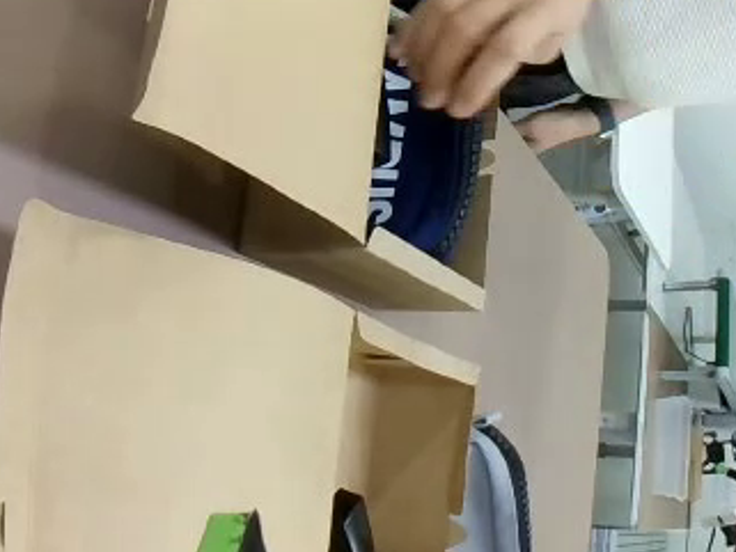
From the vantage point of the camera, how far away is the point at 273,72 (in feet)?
1.183

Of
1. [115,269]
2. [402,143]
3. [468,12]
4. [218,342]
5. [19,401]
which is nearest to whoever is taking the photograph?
[19,401]

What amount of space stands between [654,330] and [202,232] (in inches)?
72.59

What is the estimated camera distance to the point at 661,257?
5.719 ft

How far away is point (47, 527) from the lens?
0.277m

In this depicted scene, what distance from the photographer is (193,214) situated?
45.2 centimetres

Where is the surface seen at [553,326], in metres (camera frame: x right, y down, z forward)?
(0.231, 0.063, 1.018)

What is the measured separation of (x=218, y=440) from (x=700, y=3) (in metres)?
0.679

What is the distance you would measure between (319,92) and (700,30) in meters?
0.564

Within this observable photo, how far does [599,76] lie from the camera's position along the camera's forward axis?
3.006 ft

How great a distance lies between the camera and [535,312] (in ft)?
3.157

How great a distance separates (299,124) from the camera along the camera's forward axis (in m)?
0.382

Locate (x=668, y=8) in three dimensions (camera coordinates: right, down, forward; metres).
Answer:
(0.305, -0.282, 0.793)

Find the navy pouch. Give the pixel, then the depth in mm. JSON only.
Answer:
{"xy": [429, 168], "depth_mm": 576}

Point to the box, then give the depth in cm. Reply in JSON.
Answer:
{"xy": [191, 411], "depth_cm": 34.3}

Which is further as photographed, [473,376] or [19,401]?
[473,376]

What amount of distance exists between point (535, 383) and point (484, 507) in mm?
323

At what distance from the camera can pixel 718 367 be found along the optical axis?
225.8 cm

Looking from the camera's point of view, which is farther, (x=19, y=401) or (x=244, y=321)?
(x=244, y=321)
